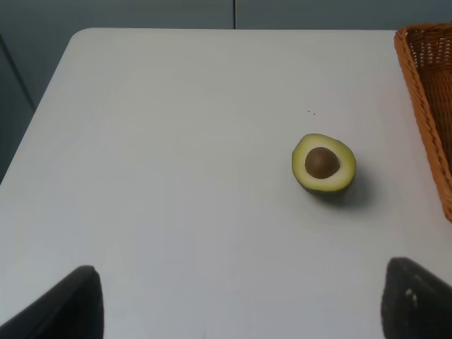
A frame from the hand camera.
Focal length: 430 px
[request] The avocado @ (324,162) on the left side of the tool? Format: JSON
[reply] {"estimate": false}
